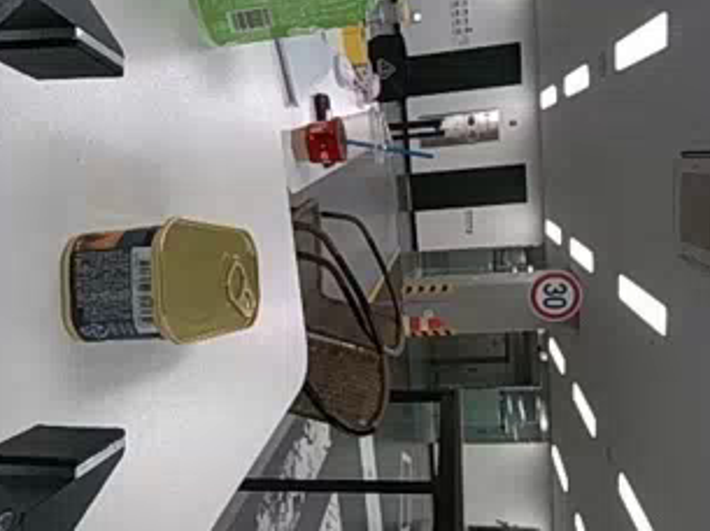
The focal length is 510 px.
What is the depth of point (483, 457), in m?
9.274
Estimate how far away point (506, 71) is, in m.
8.957
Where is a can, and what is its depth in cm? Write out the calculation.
Pixel: (159, 280)
Edges: (160, 227), (160, 338)
Apparent span = 338 − 227 = 111 px
True span ≈ 4.7 cm
Distance from the camera = focal length × true span ÷ apparent span = 510 × 4.7 ÷ 111 = 21.6 cm
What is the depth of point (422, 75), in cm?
928.4
